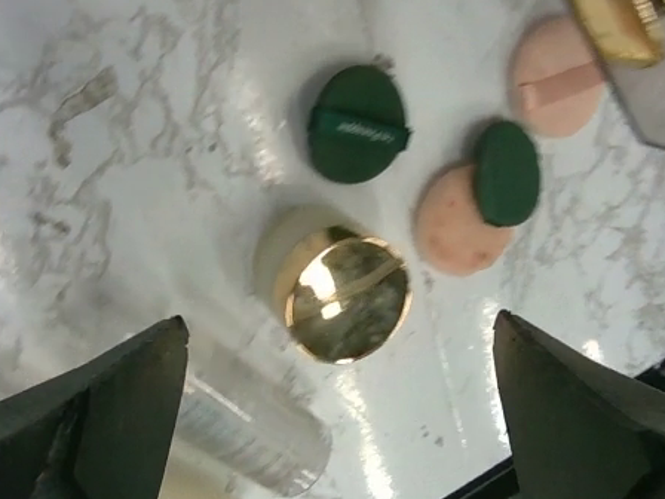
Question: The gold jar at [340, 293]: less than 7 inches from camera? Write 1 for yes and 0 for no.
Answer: 0

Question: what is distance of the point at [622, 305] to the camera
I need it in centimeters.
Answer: 38.4 centimeters.

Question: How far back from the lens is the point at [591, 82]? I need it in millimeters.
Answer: Roughly 295 millimeters from the viewpoint.

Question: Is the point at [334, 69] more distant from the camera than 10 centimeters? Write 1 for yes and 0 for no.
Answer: 1

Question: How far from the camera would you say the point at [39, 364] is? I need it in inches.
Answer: The point at [39, 364] sits about 9.4 inches away.

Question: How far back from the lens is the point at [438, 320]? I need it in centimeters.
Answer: That's 32.0 centimeters.

